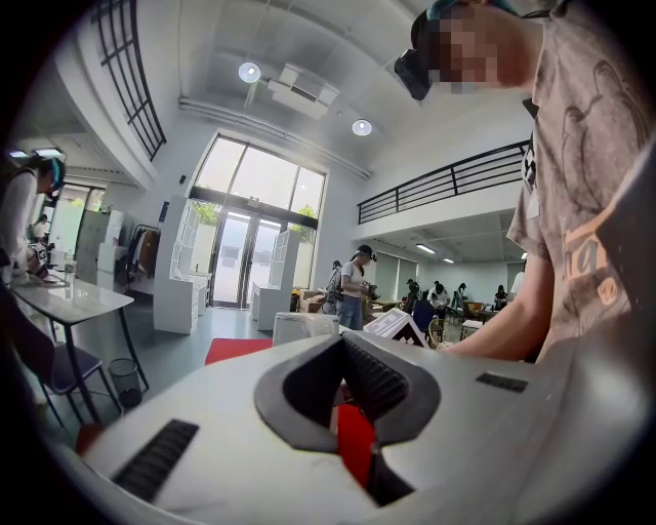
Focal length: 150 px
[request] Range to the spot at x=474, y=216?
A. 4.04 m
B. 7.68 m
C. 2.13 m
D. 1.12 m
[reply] C. 2.13 m
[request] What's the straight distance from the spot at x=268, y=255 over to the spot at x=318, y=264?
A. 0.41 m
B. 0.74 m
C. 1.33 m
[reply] C. 1.33 m
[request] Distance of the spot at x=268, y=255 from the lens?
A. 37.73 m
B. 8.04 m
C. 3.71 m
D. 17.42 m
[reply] C. 3.71 m
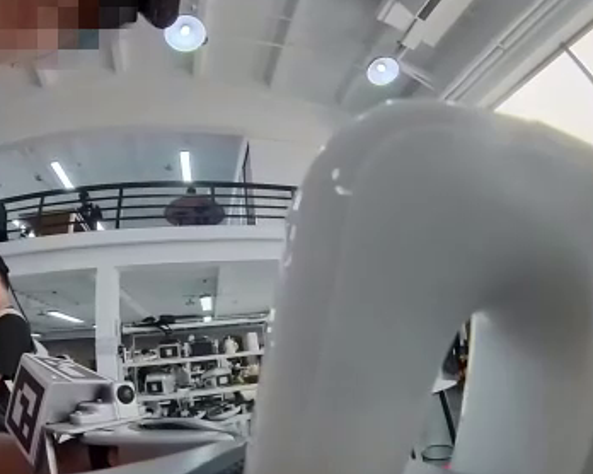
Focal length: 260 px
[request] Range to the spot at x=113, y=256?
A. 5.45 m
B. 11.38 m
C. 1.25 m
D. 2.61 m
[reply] D. 2.61 m
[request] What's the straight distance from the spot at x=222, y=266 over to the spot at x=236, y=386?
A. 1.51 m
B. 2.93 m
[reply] A. 1.51 m
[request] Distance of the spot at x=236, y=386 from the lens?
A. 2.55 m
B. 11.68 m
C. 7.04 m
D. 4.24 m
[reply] A. 2.55 m
